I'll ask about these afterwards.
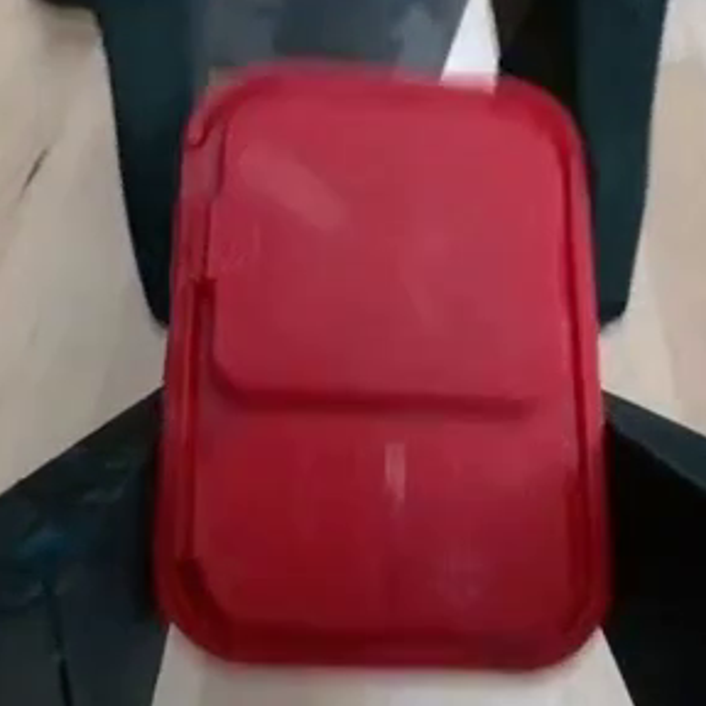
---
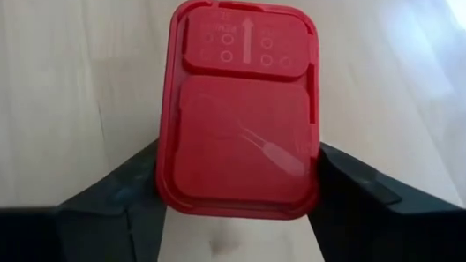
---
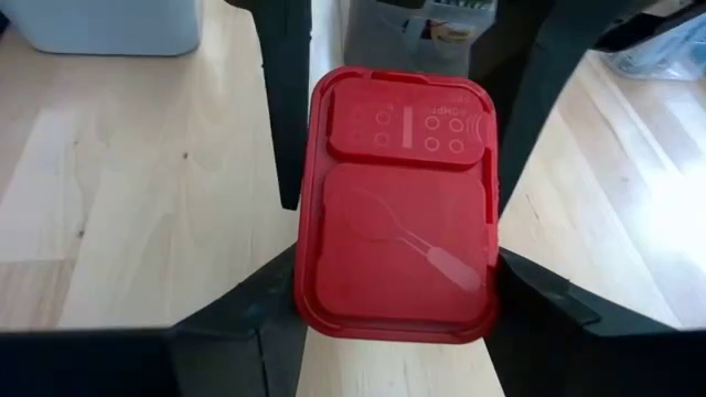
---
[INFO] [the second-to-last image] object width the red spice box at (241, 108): 45mm
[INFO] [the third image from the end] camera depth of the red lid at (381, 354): 80mm
